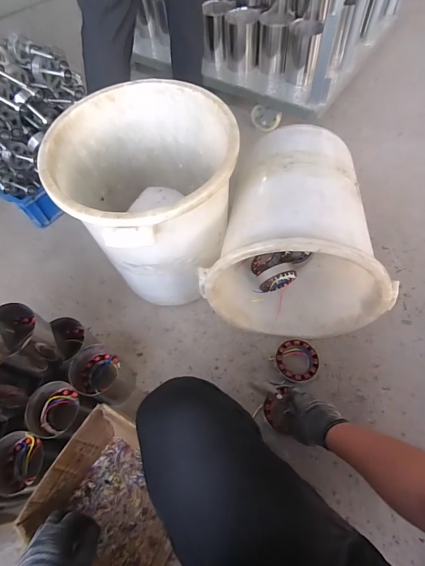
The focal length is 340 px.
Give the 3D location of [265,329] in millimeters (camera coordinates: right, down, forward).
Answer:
(151, 130, 964)

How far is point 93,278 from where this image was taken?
1.164 meters

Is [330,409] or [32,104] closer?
[330,409]

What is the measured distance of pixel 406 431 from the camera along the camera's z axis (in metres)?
0.829

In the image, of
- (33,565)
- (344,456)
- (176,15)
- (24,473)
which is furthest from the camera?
(176,15)

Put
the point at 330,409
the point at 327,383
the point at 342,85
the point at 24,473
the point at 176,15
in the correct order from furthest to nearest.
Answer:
the point at 342,85 → the point at 176,15 → the point at 327,383 → the point at 24,473 → the point at 330,409

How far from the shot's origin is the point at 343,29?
1.210 metres

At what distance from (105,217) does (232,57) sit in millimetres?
1034

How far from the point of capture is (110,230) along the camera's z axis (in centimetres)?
61.4

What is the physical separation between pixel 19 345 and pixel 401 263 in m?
1.076

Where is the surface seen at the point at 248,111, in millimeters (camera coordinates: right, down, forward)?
(146, -690, 1369)

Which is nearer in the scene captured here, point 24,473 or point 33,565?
point 33,565

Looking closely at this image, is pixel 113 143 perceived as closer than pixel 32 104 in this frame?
Yes

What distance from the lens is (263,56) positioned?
1255 millimetres

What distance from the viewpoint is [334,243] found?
0.644 meters

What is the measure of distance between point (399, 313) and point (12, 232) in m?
1.296

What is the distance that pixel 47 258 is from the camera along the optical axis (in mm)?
1203

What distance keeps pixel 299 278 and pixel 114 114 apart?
0.681m

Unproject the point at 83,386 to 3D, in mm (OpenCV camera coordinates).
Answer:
(-316, 254, 835)

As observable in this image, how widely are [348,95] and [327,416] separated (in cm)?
138.5

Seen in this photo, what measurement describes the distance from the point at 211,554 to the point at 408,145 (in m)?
1.430

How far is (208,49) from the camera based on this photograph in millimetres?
1322

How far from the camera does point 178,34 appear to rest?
3.661ft
